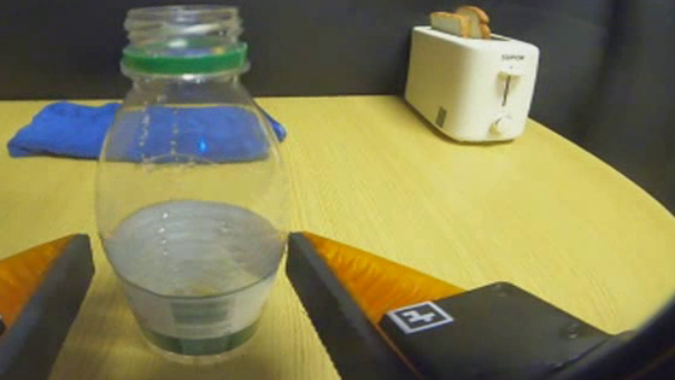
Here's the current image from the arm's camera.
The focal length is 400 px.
How much distance separates the camera from the spot at <271, 320>? [meters]
=> 0.237
Give the depth of the spot at <368, 291> relative to the camera. [meters]
=> 0.115
Checking: how far is the spot at <411, 52> from my camera right now? [meters]
=> 0.623
Can you tell how far the spot at <300, 346> is from the camera? [meters]
=> 0.223
In this photo, does the spot at <192, 339> lie less than 0.2 metres from the point the shot was taken from? Write 1 for yes and 0 for no.
=> 1
